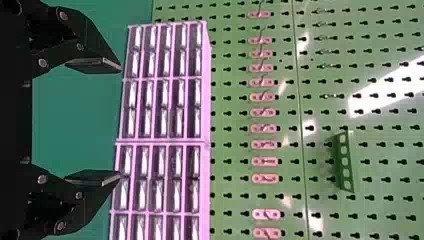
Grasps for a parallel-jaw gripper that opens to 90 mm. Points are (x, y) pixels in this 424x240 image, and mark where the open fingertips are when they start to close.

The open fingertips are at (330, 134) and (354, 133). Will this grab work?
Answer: No

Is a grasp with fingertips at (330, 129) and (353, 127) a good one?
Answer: No

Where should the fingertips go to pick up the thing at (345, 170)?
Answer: [[335, 160], [360, 161]]

